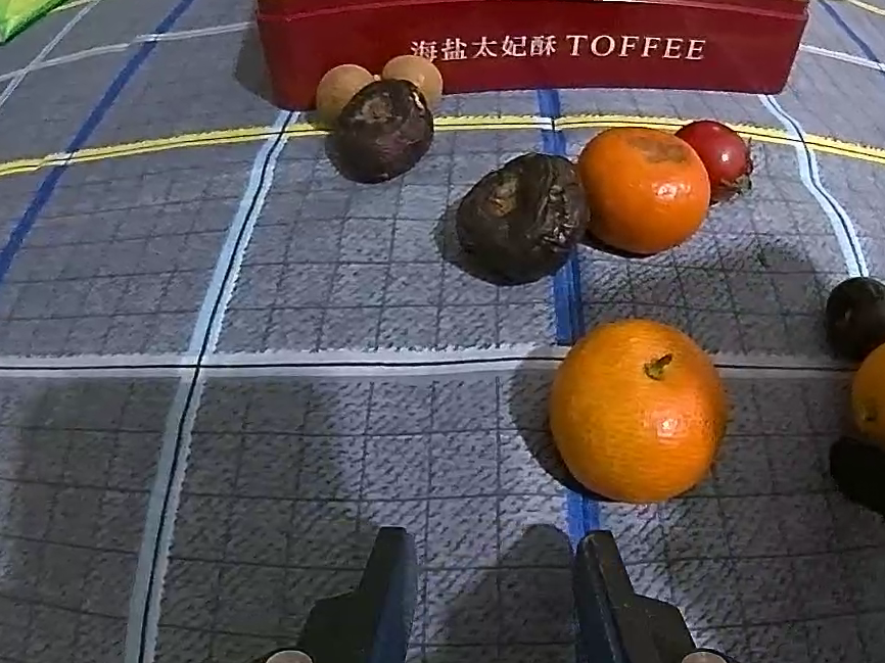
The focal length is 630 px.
To pick up the tangerine located at <639, 404>, how wide is it across in centimeters?

3.9

How far is the red tomato located at <724, 154> from me, looking through this camera in centimeters?

18.6

